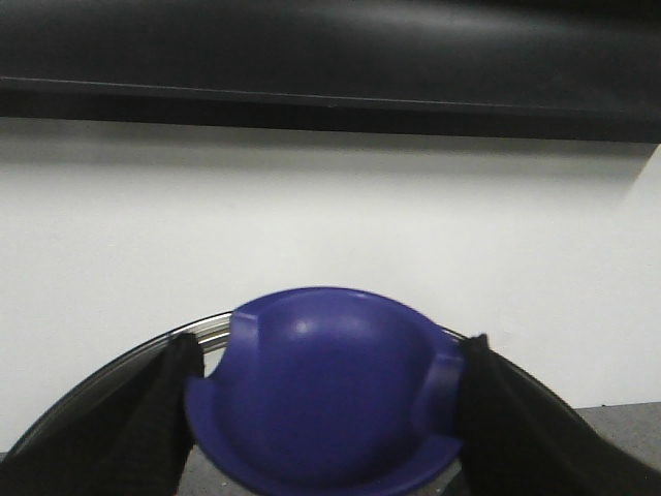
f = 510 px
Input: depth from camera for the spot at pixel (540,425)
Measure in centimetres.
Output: Estimated at 7.8 centimetres.
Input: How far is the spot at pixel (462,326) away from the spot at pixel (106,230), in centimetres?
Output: Roughly 31.9 centimetres.
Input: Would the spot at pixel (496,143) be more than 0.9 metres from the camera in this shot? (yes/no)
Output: no
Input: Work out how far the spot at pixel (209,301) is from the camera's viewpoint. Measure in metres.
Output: The camera is 0.422 metres from the spot at pixel (209,301).
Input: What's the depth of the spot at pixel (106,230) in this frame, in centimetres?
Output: The depth is 38.3 centimetres.
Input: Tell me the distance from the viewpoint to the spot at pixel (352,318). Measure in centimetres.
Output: 13.2 centimetres from the camera.
